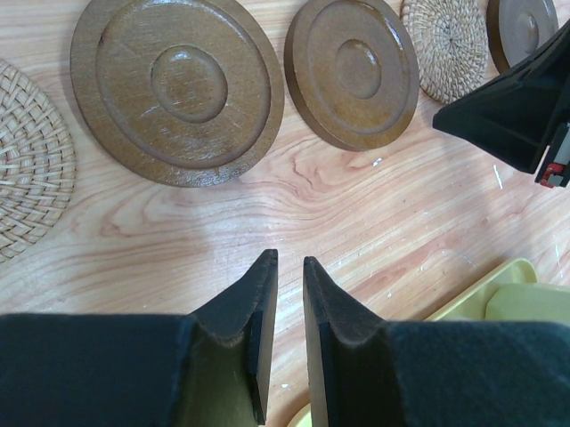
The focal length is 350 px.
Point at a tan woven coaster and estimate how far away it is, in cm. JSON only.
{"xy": [36, 146], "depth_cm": 15.3}
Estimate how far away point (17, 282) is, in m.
0.157
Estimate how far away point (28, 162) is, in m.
0.152
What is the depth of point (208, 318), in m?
0.076
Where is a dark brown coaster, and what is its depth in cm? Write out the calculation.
Position in the image: (176, 79)
Opposite edges: (75, 93), (282, 93)
Apparent span = 282 - 75 = 207 px
Physical span ≈ 10.7 cm
Distance = focal length * physical span / apparent span = 350 * 10.7 / 207 = 18.1 cm
